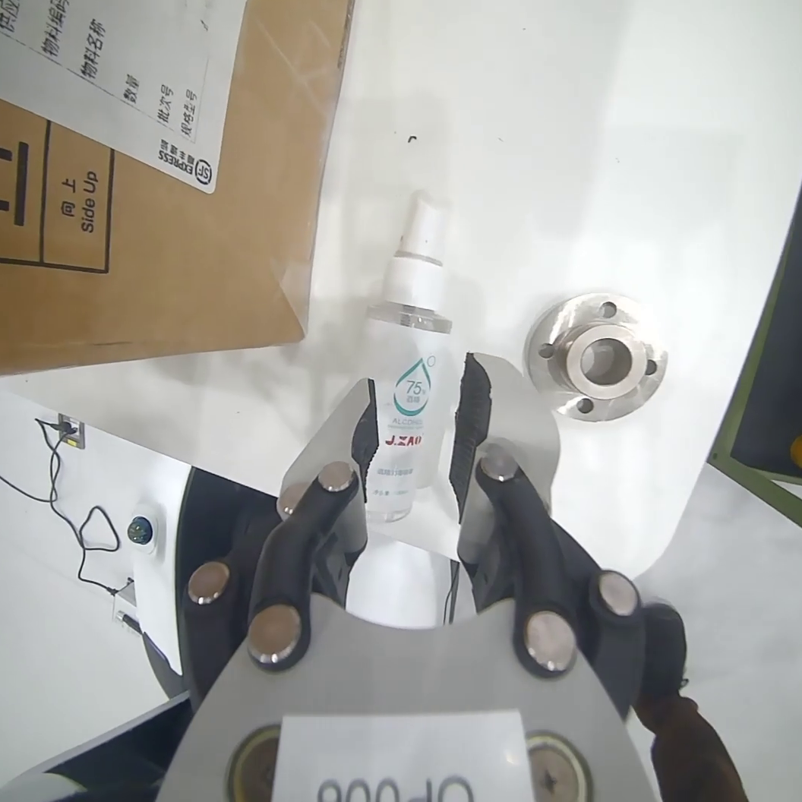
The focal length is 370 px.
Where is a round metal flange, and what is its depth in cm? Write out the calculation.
Pixel: (595, 355)
Opposite edges: (565, 301), (623, 415)
Span in pixels = √((623 − 565)² + (415 − 301)²) = 128 px
Real span ≈ 5.7 cm
Depth = focal length × real span ÷ span in pixels = 370 × 5.7 ÷ 128 = 16.5 cm
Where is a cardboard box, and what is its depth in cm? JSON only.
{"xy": [156, 266], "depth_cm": 10.6}
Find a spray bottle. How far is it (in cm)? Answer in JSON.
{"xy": [405, 329], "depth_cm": 14.7}
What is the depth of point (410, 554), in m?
0.619
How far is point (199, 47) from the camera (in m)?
0.100
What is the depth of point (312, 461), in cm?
9.5
